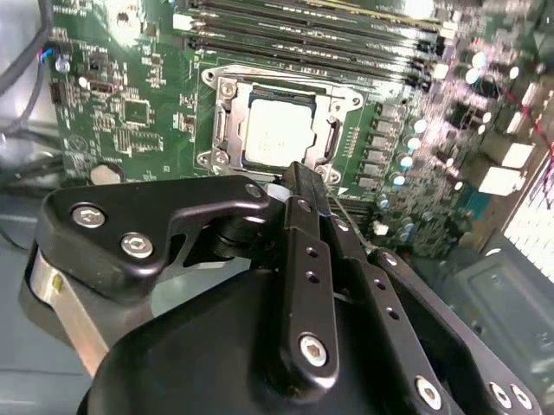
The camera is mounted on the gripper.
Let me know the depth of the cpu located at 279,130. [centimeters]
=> 22.2 centimeters
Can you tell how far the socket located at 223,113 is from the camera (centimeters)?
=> 21.7 centimeters
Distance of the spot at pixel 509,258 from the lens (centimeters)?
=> 22.5 centimeters
